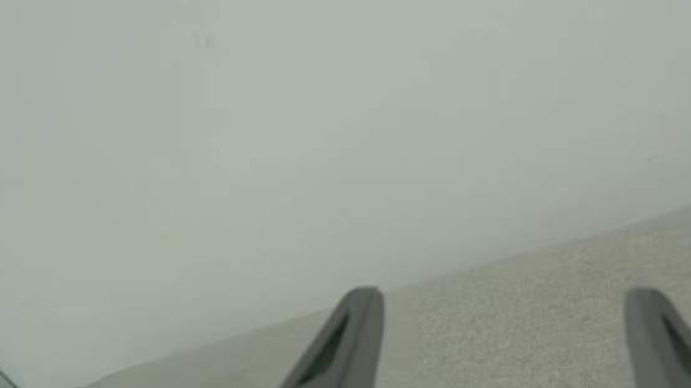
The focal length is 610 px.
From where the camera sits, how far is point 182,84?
0.721 meters

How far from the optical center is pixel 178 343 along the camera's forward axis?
2.974ft

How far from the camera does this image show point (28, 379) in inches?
41.66

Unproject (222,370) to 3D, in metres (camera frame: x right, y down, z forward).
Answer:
(-0.103, 0.150, 0.536)

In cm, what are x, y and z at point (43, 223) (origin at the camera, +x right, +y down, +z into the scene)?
(-37.6, 4.2, 88.2)

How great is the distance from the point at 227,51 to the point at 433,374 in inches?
17.31

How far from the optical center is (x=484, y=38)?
58.3cm

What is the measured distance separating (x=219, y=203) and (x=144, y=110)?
0.126 meters

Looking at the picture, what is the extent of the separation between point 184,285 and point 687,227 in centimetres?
65.0

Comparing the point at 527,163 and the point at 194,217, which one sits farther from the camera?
the point at 194,217

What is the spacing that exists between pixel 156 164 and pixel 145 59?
0.398 ft

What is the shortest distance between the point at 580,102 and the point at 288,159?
0.322m

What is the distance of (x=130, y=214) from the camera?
82.8 centimetres

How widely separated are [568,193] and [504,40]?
16.9cm

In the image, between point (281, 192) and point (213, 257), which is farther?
point (213, 257)

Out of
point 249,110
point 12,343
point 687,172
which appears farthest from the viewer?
point 12,343

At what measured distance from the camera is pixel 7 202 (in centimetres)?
88.8

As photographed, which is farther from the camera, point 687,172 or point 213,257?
point 213,257

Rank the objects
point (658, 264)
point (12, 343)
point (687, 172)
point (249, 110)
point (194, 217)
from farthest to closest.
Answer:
point (12, 343) > point (194, 217) > point (249, 110) > point (687, 172) > point (658, 264)

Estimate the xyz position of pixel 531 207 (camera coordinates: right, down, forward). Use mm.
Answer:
(197, 12, 634)

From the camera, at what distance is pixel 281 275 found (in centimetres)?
79.0

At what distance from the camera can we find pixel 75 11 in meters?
0.728

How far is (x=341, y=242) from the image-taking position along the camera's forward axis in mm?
737
